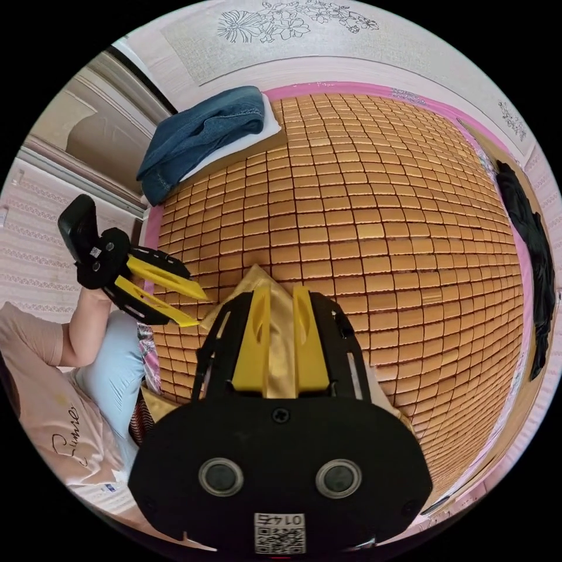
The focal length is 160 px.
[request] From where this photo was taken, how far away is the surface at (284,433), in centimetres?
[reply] 3.9 centimetres.
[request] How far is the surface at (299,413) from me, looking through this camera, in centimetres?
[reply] 4.5 centimetres.
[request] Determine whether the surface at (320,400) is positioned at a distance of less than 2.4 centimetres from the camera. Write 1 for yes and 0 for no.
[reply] 0
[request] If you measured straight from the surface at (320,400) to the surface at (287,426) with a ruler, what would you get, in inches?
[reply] 0.6 inches.
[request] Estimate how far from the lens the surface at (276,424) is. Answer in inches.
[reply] 1.6 inches.
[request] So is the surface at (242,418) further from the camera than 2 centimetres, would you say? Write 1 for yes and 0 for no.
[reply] 1
